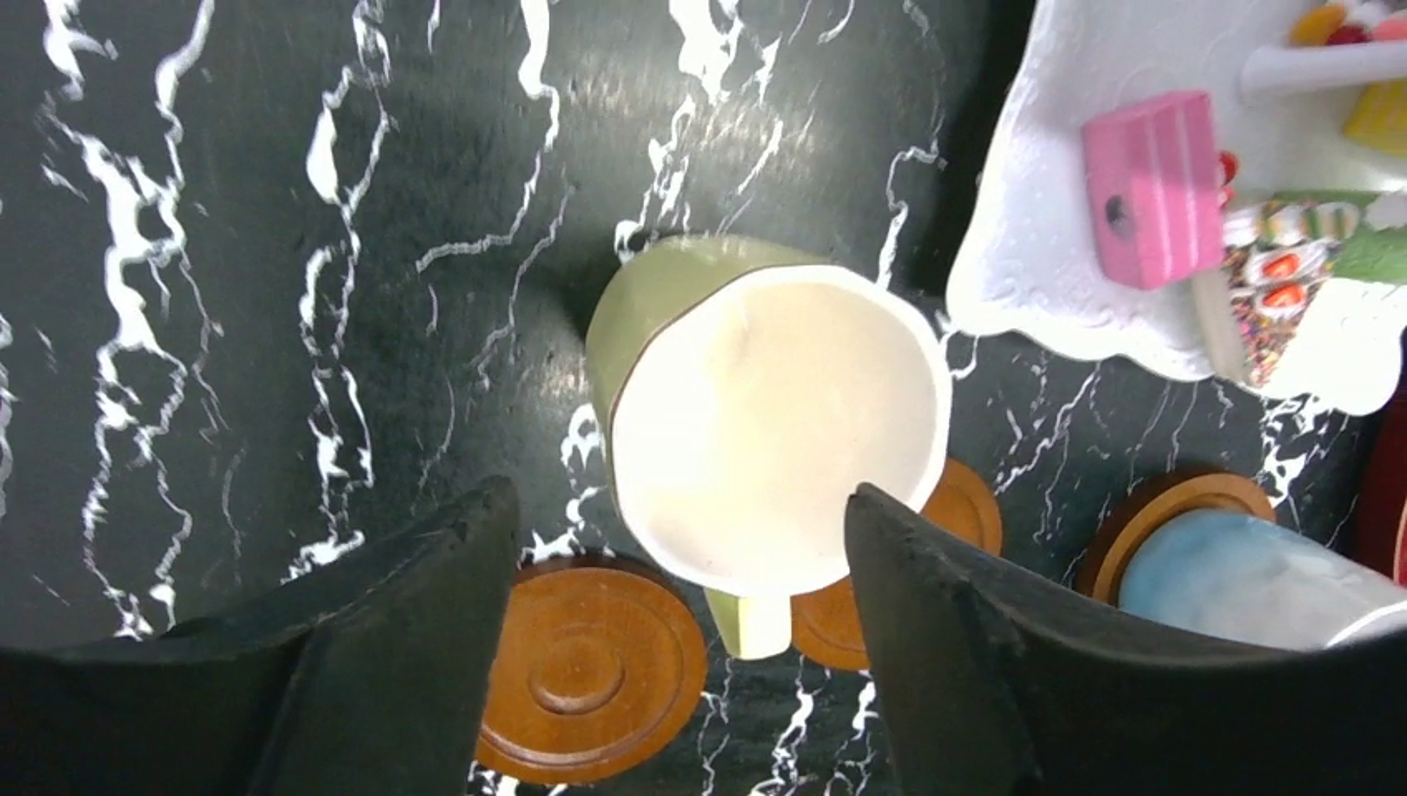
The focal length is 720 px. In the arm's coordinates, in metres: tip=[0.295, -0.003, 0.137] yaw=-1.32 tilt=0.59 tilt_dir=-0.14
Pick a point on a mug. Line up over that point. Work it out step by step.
Mug: pixel (842, 410)
Where the gripper would land: (601, 344)
Error right in the image ≈ 0.055 m
Error up in the image ≈ -0.002 m
Image right, in the arm's axes = (cos(yaw), sin(yaw)) = (cos(-1.32), sin(-1.32)) = (0.248, -0.969)
Image up, in the arm's axes = (-sin(yaw), cos(yaw)) = (0.969, 0.248)
Move = error right * image right + error up * image up = 0.055 * (0.248, -0.969) + (-0.002) * (0.969, 0.248) = (0.012, -0.054) m
New position = tip + move = (0.295, -0.003) + (0.012, -0.054) = (0.307, -0.057) m
Distance to move = sqrt(0.012^2 + (-0.054)^2) = 0.055 m
Lined up already (within 0.02 m)? 0.055 >= 0.02, so no
